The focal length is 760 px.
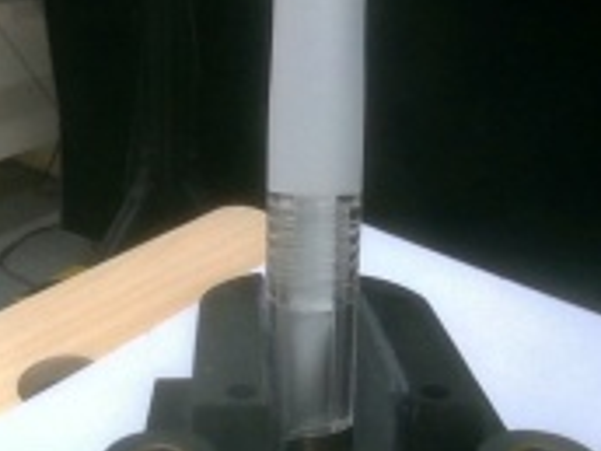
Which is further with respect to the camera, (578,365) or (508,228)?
(508,228)

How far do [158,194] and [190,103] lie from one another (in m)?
0.237

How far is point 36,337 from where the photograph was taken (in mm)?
439

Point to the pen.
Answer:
(316, 138)

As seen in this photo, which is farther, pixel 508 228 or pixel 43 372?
pixel 508 228

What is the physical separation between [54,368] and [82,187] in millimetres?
1267

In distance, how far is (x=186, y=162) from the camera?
56.68 inches

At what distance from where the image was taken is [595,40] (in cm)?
73.3

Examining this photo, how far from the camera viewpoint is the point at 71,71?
149.0cm

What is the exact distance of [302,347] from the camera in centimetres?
9.3

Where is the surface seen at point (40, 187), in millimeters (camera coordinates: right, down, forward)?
(-723, -106, 2063)

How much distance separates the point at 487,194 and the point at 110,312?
49.3 centimetres

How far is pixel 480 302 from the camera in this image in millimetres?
481

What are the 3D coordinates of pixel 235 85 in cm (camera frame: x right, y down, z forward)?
(-11.2, -23.2, 129.5)

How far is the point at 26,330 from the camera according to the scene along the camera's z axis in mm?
445

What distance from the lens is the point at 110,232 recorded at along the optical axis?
165.6 centimetres
